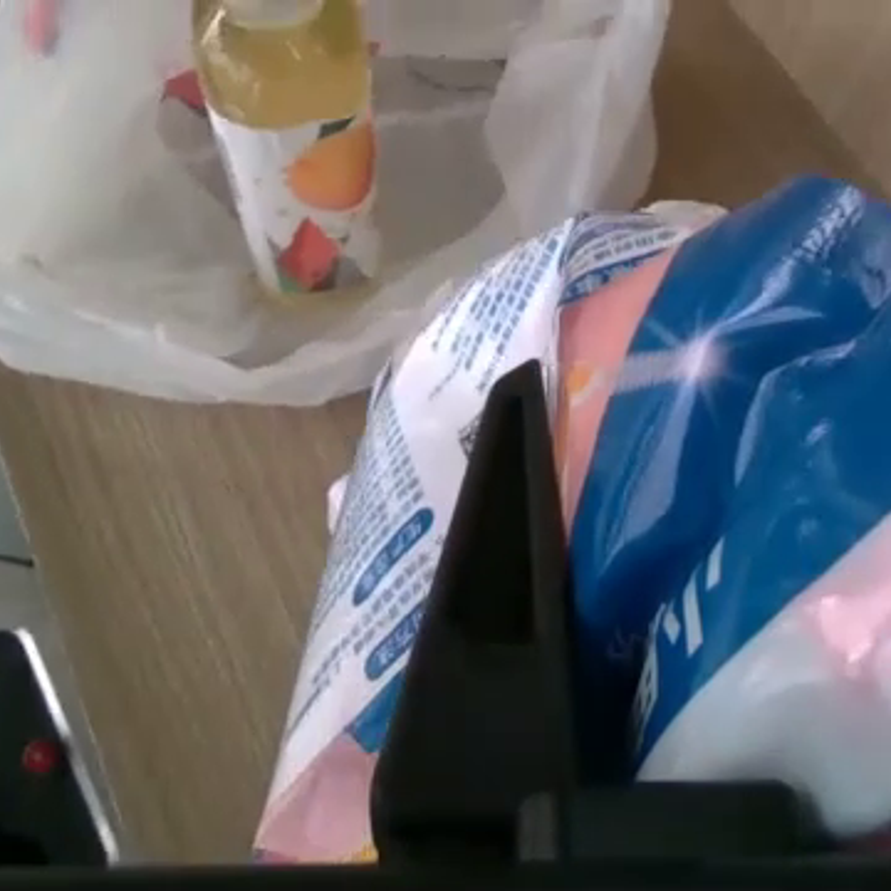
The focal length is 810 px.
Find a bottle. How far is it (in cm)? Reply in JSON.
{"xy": [283, 48], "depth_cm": 28.2}
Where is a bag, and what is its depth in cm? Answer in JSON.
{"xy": [95, 268], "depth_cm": 34.1}
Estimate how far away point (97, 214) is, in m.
0.370
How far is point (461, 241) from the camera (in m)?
0.358
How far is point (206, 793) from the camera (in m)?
0.295
